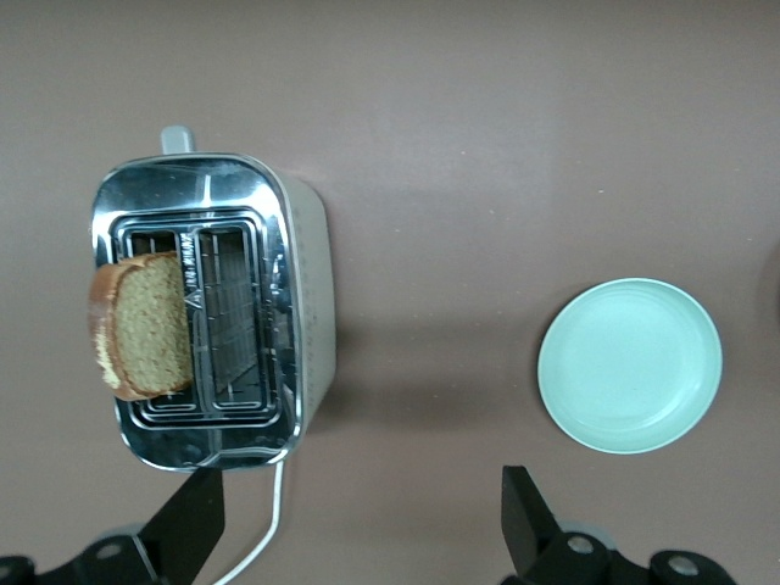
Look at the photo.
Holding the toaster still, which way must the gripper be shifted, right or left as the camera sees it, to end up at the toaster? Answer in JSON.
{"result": "left"}
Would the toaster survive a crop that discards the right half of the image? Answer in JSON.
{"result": "yes"}
